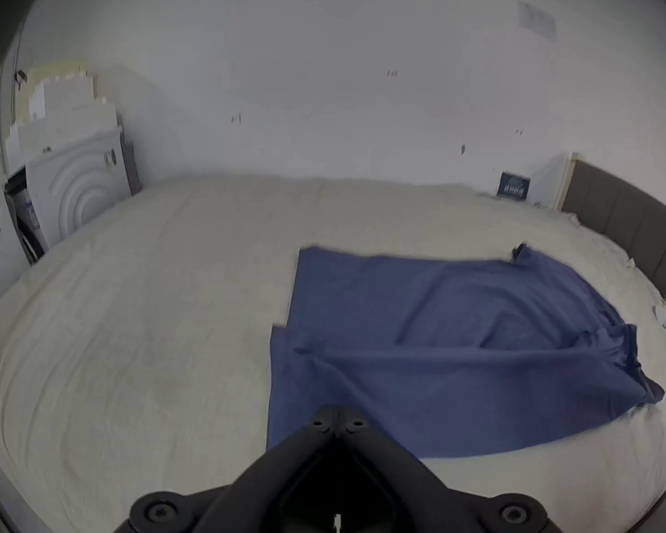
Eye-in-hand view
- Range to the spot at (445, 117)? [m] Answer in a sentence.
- The depth is 0.917 meters.
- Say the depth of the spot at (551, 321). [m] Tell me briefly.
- Roughly 0.332 meters.
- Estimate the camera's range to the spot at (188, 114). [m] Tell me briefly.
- Roughly 0.958 meters.
